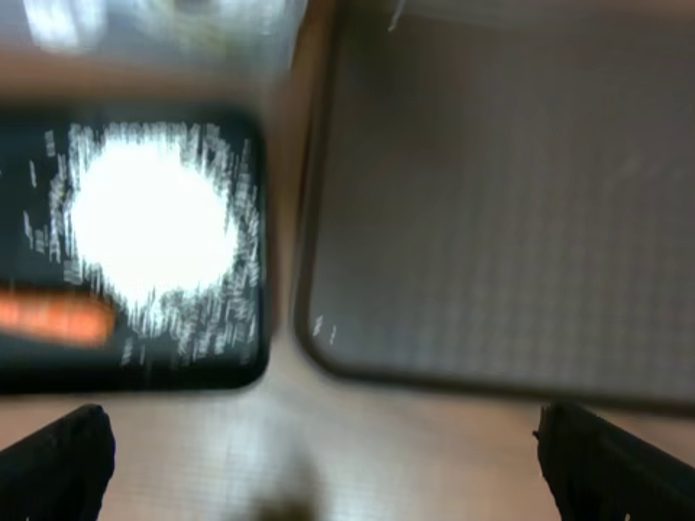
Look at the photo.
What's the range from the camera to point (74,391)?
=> 0.315 m
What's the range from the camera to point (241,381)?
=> 0.327 m
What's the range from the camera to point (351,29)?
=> 0.345 m
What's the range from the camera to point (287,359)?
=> 0.333 m
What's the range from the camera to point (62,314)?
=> 0.293 m
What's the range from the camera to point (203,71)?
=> 0.333 m
